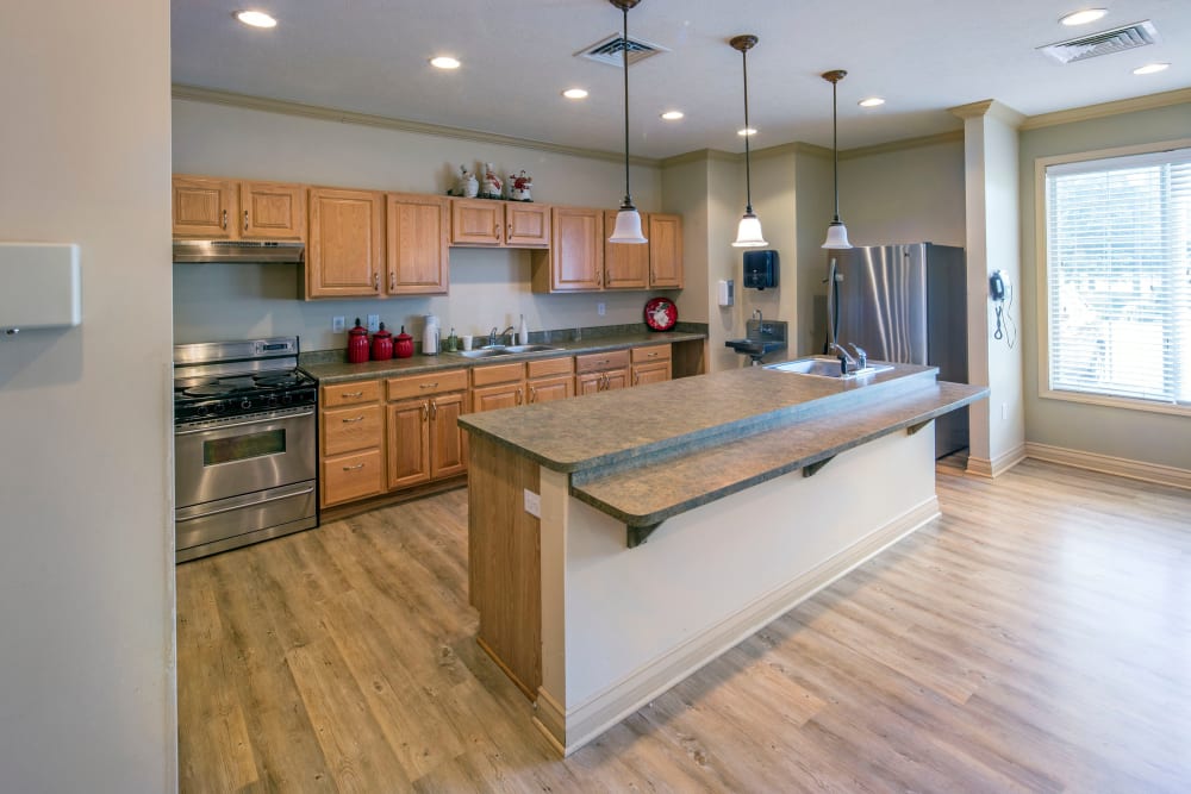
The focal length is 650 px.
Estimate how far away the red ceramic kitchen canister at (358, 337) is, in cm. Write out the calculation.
Endpoints: (358, 317), (358, 363)
Real size ≈ 31.3 cm
Apparent size = 363 - 317 = 46 px
Distance from the camera = focal length · real size / apparent size = 650 · 31.3 / 46 = 442.3 cm
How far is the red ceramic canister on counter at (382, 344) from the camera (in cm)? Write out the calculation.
Endpoints: (382, 322), (382, 361)
Real size ≈ 26.5 cm
Apparent size = 361 - 322 = 39 px
Distance from the camera = focal length · real size / apparent size = 650 · 26.5 / 39 = 441.7 cm
